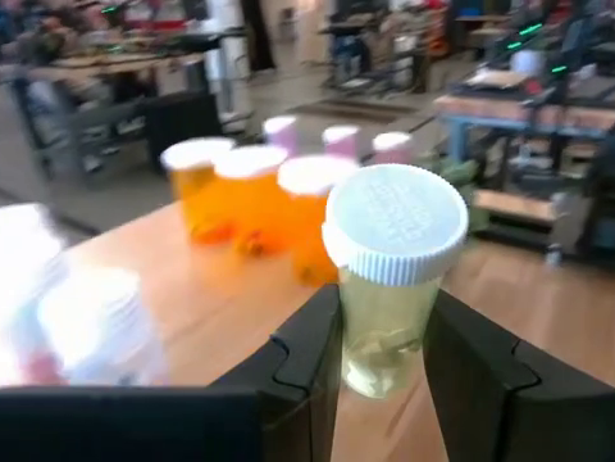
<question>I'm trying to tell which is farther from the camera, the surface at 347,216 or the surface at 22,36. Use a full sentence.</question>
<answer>Of the surface at 347,216 and the surface at 22,36, the more distant from the viewpoint is the surface at 22,36.</answer>
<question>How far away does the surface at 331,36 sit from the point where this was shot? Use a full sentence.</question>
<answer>Along the camera's viewing axis, the surface at 331,36 is 5.72m out.</answer>
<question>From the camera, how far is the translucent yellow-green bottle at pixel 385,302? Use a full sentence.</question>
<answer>The translucent yellow-green bottle at pixel 385,302 is at a depth of 0.08m.</answer>
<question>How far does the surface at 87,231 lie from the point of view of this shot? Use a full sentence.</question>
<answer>Relative to the camera, the surface at 87,231 sits at a depth of 2.52m.</answer>
